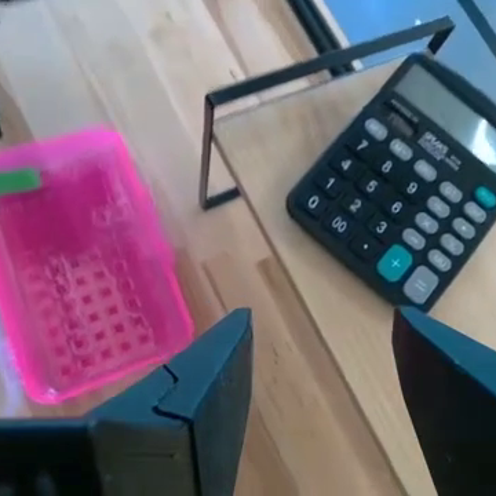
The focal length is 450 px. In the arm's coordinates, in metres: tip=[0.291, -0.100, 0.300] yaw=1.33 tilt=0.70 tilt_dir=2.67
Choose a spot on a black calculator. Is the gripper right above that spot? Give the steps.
Black calculator: pixel (425, 174)
Going straight down, the gripper lands at: (233, 378)
Gap right in the image: about 0.107 m
Gap up in the image: about 0.124 m
Image right, in the arm's axes = (cos(yaw), sin(yaw)) = (cos(1.33), sin(1.33)) = (0.238, 0.971)
Image up, in the arm's axes = (-sin(yaw), cos(yaw)) = (-0.971, 0.238)
Move = gap right * image right + gap up * image up = 0.107 * (0.238, 0.971) + 0.124 * (-0.971, 0.238) = (-0.095, 0.133) m
New position = tip + move = (0.291, -0.100) + (-0.095, 0.133) = (0.196, 0.033) m
Length of the move = sqrt((-0.095)^2 + 0.133^2) = 0.163 m
Lined up (within 0.02 m)? 0.163 >= 0.02, so no
